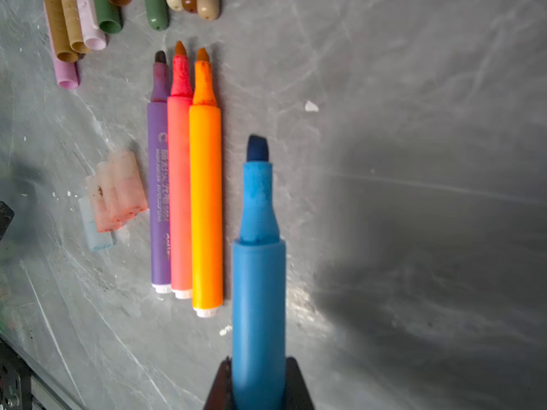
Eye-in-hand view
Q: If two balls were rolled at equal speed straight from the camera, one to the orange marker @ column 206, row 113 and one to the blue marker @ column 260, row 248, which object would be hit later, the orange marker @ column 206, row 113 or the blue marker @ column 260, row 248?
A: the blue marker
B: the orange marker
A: B
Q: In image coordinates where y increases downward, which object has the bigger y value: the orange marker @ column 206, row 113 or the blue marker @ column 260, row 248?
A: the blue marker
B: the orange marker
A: A
